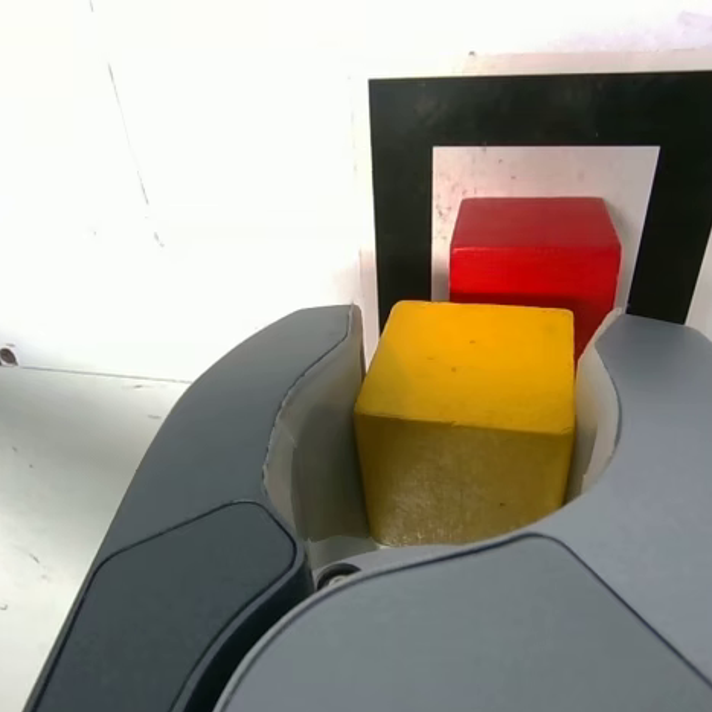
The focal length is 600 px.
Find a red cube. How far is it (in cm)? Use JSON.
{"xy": [534, 252], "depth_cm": 14.1}
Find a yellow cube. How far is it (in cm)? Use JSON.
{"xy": [468, 416], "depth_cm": 10.7}
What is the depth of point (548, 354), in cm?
11.9
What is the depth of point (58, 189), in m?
0.204
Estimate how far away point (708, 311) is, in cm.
18.1
